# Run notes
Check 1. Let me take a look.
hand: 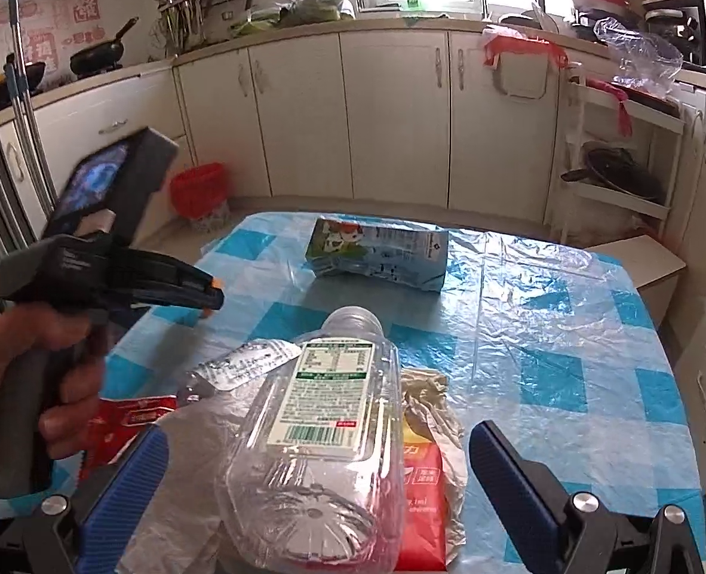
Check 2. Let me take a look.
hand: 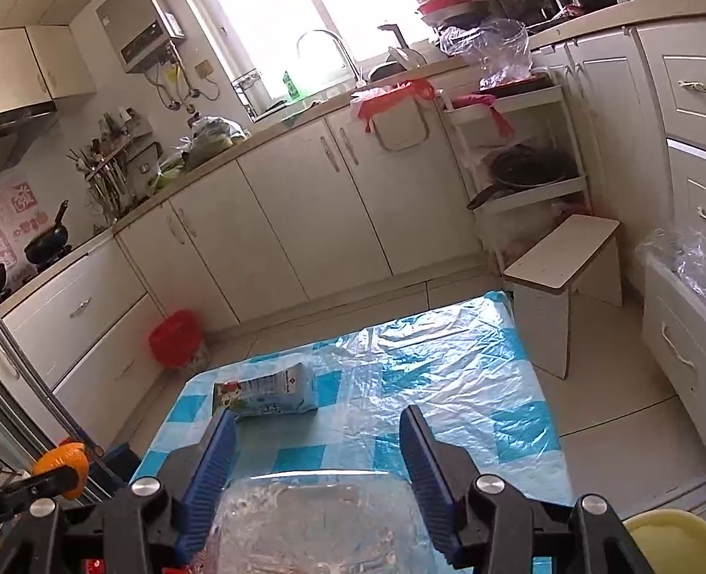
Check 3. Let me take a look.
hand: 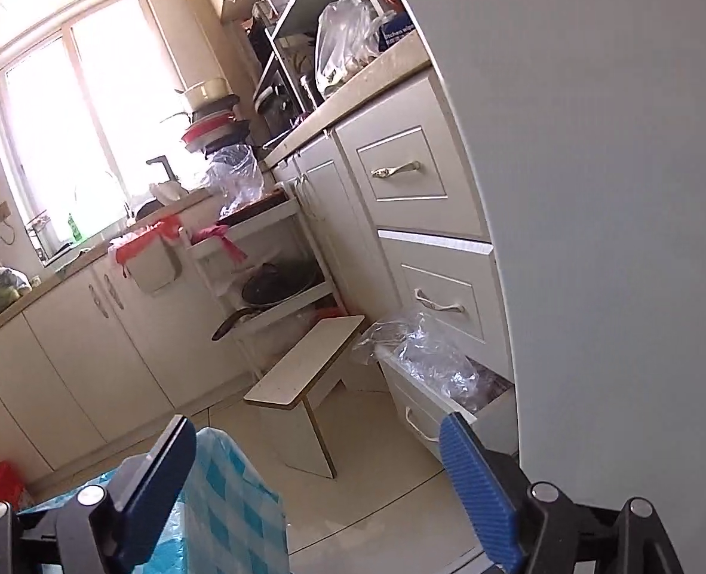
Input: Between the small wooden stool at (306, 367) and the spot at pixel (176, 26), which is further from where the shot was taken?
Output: spot at pixel (176, 26)
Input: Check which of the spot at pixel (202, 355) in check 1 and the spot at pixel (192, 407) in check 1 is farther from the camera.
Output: spot at pixel (202, 355) in check 1
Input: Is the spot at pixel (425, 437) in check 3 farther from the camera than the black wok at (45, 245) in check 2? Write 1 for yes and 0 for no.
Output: 0
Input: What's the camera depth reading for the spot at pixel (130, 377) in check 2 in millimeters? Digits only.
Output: 1342
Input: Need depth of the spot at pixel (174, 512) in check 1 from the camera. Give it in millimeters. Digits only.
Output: 135
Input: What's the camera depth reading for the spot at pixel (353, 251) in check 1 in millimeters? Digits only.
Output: 318
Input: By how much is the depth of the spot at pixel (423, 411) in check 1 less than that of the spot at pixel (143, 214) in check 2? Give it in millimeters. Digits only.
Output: 1221
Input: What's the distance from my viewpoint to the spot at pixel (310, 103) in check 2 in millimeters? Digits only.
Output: 1632
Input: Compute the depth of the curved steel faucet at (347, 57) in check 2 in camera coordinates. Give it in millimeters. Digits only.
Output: 1462
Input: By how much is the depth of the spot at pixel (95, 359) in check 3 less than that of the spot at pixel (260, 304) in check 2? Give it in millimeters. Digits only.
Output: 458
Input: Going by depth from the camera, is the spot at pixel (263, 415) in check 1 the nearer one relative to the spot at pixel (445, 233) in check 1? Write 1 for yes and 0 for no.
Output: 1
